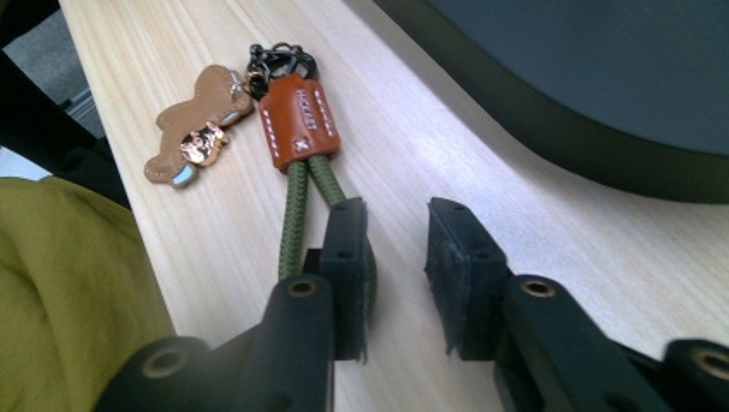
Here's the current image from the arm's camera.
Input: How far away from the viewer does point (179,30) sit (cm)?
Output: 18.3 centimetres
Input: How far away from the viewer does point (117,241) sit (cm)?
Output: 21.1 centimetres
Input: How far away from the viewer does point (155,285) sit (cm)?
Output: 20.0 centimetres
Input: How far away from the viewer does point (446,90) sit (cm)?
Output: 13.9 centimetres
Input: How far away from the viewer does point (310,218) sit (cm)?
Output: 13.5 centimetres
